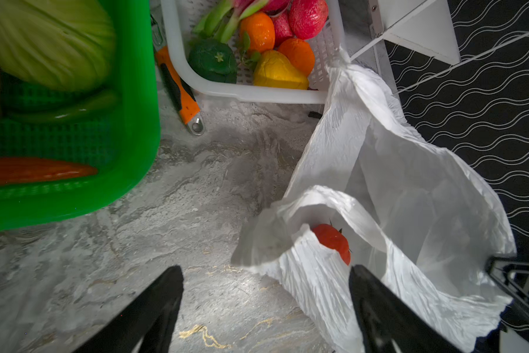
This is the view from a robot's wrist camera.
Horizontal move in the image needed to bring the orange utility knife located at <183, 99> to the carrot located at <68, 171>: left.
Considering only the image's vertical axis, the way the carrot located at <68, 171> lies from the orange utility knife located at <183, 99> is down.
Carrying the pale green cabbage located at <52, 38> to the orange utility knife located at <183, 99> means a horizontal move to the right in the frame.
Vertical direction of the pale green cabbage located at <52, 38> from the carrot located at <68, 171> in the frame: up
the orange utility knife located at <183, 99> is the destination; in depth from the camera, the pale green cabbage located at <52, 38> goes farther
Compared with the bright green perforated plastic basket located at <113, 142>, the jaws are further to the right in the image.
